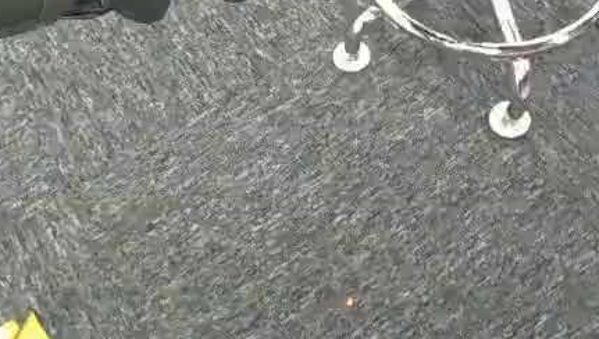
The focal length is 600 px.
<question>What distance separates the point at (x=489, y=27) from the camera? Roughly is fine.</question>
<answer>That's 115cm.</answer>
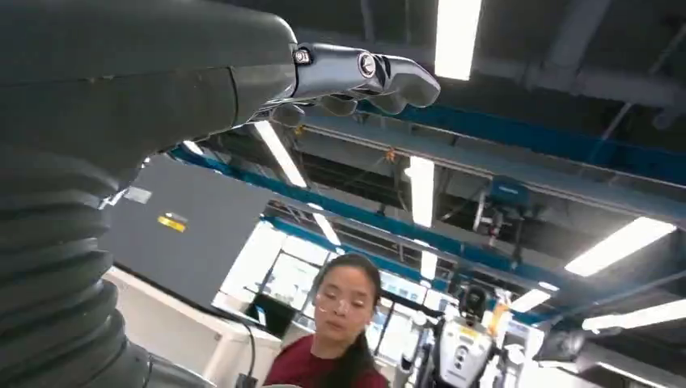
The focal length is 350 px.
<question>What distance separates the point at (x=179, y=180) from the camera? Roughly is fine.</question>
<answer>That's 77cm.</answer>
